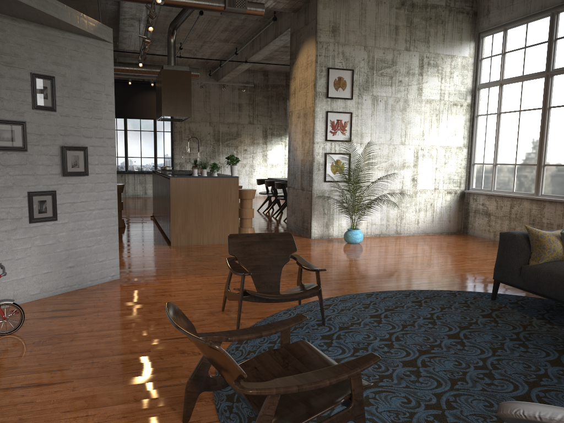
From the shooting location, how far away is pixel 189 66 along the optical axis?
19397mm

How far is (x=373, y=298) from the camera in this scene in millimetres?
5674

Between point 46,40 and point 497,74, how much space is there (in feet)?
28.0

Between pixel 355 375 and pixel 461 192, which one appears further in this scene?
pixel 461 192

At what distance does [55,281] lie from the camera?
18.3ft

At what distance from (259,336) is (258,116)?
18.4 metres

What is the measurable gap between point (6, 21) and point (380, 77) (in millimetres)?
6997

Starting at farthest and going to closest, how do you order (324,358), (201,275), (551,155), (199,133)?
(199,133) → (551,155) → (201,275) → (324,358)

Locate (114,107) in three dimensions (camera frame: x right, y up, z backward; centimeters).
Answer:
(-209, 149, -608)

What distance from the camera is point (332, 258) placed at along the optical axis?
26.1ft

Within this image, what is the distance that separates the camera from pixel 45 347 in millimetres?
4044

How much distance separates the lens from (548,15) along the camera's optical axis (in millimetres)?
8817

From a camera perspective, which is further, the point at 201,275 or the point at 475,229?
the point at 475,229

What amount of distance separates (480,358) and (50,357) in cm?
344

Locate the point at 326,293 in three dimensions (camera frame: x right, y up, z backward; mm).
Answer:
(537, -797, -5840)

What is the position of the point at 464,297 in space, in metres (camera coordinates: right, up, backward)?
(2.17, -0.83, -5.79)

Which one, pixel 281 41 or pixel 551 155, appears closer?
pixel 551 155

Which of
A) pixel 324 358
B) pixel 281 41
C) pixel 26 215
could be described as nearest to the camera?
pixel 324 358

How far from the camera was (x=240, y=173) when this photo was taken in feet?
67.8

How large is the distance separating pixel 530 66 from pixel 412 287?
5.73m

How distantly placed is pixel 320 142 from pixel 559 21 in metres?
4.69

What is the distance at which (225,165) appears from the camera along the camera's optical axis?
66.9 feet

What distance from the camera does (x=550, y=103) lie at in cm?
884
